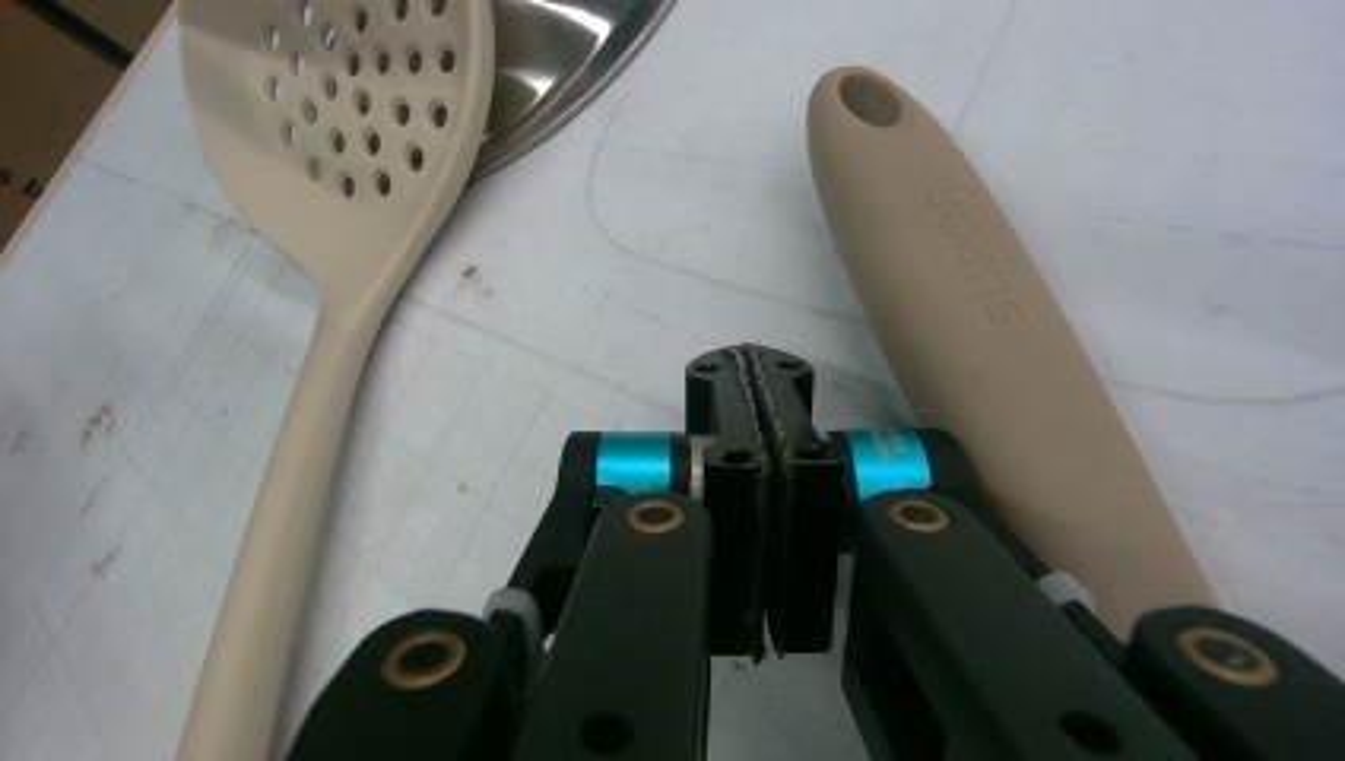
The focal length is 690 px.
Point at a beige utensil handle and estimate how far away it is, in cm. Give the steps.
Location: (239, 689)
Edges: (248, 531), (315, 550)
Size in the image = √((315 - 248)² + (550 - 531)²) = 70 px
Real size ≈ 1.3 cm
Distance = focal length × real size / size in the image = 690 × 1.3 / 70 = 12.8 cm
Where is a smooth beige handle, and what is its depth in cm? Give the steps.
Location: (1000, 385)
Edges: (911, 399), (1060, 315)
Size in the image = √((1060 - 911)² + (399 - 315)²) = 171 px
Real size ≈ 2.2 cm
Distance = focal length × real size / size in the image = 690 × 2.2 / 171 = 8.9 cm
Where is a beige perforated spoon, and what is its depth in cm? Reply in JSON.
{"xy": [337, 87], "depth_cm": 18.3}
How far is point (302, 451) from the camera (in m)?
0.144
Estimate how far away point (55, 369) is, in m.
0.253
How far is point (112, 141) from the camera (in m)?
0.317
